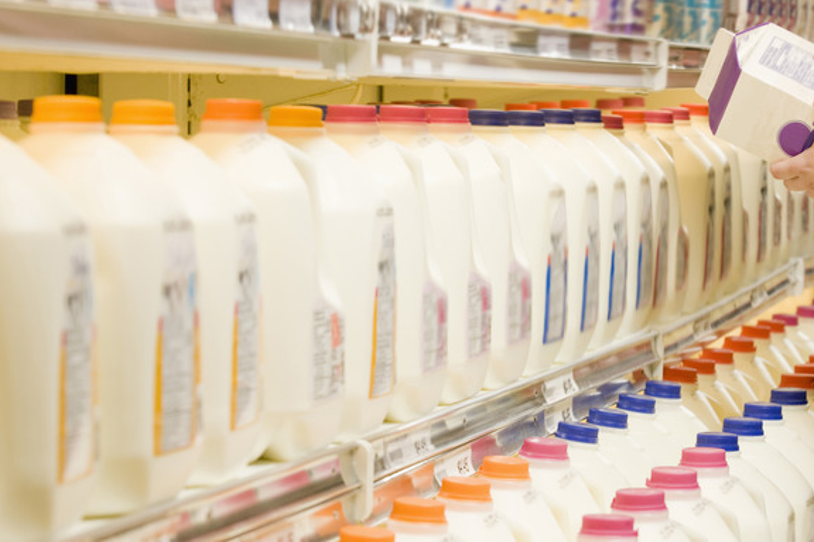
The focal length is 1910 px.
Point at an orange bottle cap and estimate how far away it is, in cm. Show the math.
Location: (67, 109)
Edge pixels: (34, 109), (102, 109)
Span in pixels = 102 - 34 = 68 px
Real span: about 4.2 cm
Depth = focal length * real span / span in pixels = 1910 * 4.2 / 68 = 118.0 cm
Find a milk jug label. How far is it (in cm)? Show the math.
Location: (77, 363)
Edge pixels: (77, 479), (79, 225)
Span in pixels = sqrt((79 - 77)^2 + (479 - 225)^2) = 254 px
Real span: about 14.8 cm
Depth = focal length * real span / span in pixels = 1910 * 14.8 / 254 = 111.3 cm
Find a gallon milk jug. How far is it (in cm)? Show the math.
Location: (132, 305)
Edge pixels: (95, 99), (168, 497)
Span in pixels = sqrt((168 - 95)^2 + (497 - 99)^2) = 405 px
Real span: about 24.8 cm
Depth = focal length * real span / span in pixels = 1910 * 24.8 / 405 = 117.0 cm
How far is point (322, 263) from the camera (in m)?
1.350
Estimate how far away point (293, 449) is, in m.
1.350
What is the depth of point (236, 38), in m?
1.290
